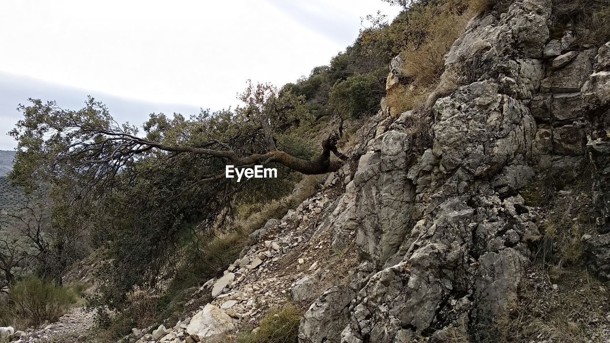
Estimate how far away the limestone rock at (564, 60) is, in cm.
372.7
